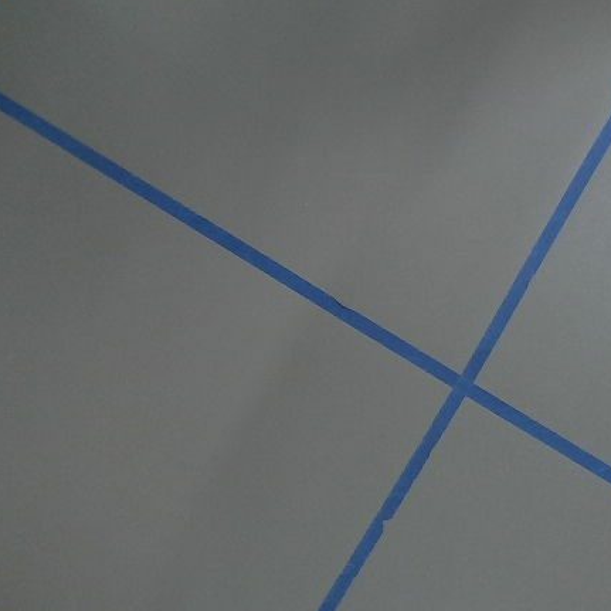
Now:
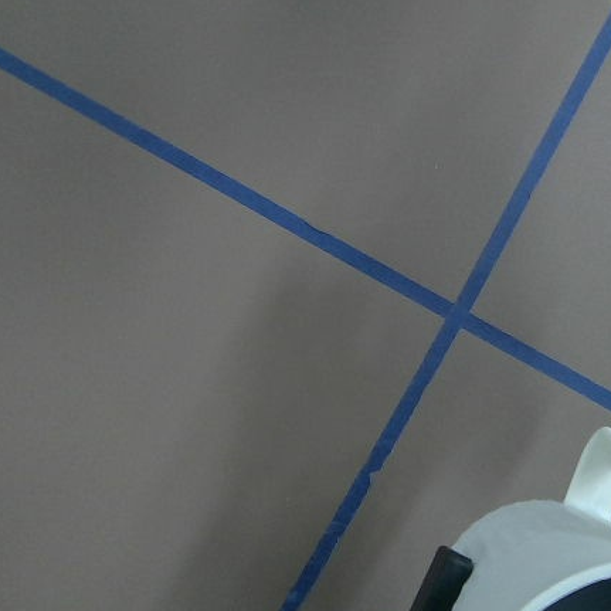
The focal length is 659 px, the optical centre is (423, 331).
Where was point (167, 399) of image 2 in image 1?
[207, 451]
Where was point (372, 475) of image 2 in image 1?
[385, 523]
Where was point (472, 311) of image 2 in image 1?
[476, 382]
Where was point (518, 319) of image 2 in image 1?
[515, 390]
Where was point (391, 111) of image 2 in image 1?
[413, 209]
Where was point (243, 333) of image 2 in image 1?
[276, 395]
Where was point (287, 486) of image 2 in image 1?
[309, 532]
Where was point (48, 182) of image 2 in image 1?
[111, 257]
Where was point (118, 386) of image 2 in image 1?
[163, 438]
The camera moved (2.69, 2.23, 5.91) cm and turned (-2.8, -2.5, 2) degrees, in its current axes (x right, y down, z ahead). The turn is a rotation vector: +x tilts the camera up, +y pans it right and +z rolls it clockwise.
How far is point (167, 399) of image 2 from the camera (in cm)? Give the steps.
In image 1: (207, 451)
Lens distortion: small
Without the rotation = (207, 451) rotated by (2.8, 2.5, -2) degrees = (244, 423)
Parallax in x = 244 − 167 = 77 px
Pixels from centre = 244 − 423 = -179 px
Depth = (focal length × move right − pixels from centre × move ahead) ÷ parallax = (659 × 2.69 − (-179) × 5.91) ÷ 77 = (1772.71 − (-1057.89)) ÷ 77 = 2830.6 ÷ 77 = 36.8 cm
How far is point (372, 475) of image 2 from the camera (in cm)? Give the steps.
In image 1: (385, 523)
Lens distortion: small
Without the rotation = (385, 523) rotated by (2.8, 2.5, -2) degrees = (420, 489)
Parallax in x = 420 − 372 = 48 px
Pixels from centre = 420 − 423 = -3 px
Depth = (focal length × move right − pixels from centre × move ahead) ÷ parallax = (659 × 2.69 − (-3) × 5.91) ÷ 48 = (1772.71 − (-17.73)) ÷ 48 = 1790.44 ÷ 48 = 37.3 cm
